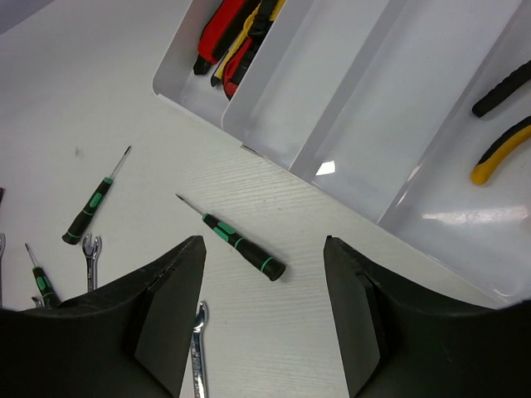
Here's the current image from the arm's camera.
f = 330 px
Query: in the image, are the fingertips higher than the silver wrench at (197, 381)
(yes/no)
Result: yes
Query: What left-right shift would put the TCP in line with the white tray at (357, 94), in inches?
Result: right by 3 in
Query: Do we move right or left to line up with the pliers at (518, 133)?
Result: right
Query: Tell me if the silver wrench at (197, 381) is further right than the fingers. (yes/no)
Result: no
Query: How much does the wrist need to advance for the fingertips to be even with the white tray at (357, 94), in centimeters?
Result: 16 cm
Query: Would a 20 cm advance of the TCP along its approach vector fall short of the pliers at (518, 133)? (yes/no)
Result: no
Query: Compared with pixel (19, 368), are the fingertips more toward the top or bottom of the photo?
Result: top
